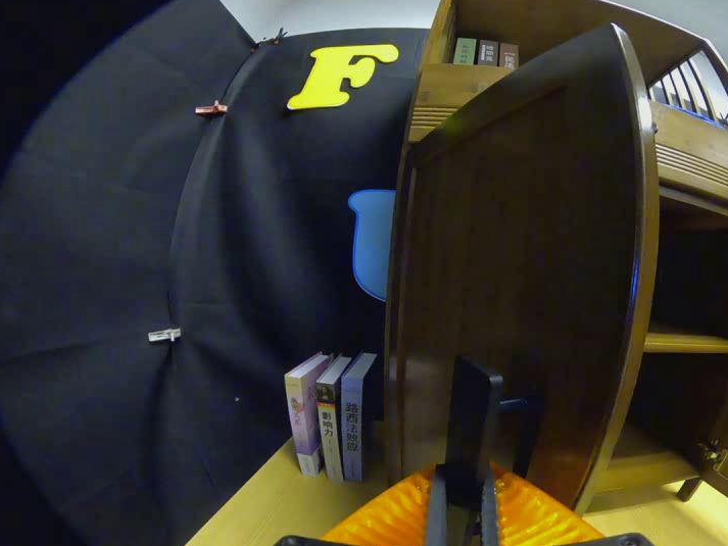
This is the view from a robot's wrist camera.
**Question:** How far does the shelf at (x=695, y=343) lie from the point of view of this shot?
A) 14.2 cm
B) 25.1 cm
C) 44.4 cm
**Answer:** B

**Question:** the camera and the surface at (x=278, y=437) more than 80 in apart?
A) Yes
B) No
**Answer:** B

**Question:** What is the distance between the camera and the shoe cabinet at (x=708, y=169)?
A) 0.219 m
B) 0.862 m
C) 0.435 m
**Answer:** A

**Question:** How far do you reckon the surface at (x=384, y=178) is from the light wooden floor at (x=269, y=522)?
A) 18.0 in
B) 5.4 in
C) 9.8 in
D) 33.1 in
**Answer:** D

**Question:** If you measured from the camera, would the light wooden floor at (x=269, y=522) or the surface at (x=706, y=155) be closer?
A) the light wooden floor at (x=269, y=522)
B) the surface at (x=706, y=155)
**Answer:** B

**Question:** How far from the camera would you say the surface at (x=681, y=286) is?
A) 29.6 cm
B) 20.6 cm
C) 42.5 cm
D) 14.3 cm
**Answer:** C

